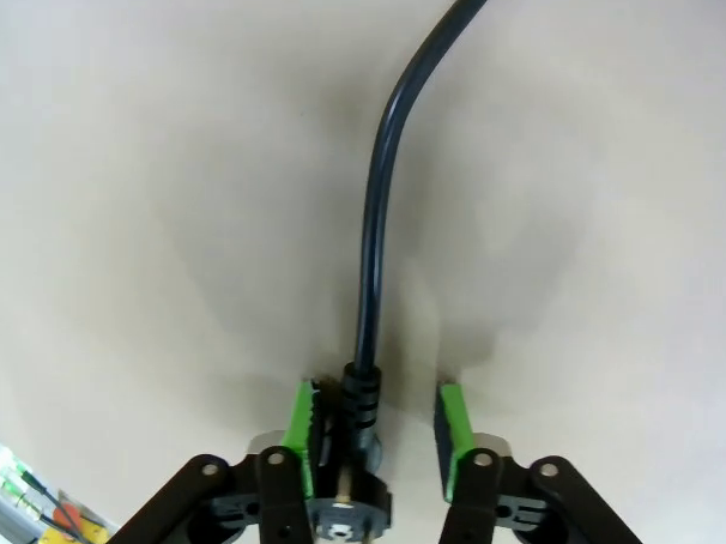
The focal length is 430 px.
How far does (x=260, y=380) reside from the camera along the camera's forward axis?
6.05 inches

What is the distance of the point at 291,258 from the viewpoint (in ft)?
0.448

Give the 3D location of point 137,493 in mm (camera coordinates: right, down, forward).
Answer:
(-119, 115, 187)

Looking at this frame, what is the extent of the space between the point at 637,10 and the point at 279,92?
0.117m

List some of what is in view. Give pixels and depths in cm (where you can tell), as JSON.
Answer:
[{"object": "cable", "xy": [375, 229]}, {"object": "black plug", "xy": [355, 402], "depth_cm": 13.1}]

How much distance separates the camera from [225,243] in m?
0.136

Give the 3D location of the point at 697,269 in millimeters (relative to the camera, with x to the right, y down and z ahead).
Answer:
(124, -2, 128)

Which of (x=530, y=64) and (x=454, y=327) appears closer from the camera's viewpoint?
(x=530, y=64)

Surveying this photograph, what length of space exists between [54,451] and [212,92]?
8.18 inches

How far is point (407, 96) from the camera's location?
11.1 centimetres

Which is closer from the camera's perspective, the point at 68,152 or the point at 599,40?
the point at 599,40

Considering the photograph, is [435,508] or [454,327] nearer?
[454,327]

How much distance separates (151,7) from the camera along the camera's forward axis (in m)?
0.110

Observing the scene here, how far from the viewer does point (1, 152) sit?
0.129 meters

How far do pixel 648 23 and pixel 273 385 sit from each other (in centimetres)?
18.1

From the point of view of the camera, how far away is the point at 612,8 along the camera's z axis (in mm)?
101

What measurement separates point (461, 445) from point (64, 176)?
16.0cm

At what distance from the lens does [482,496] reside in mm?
86
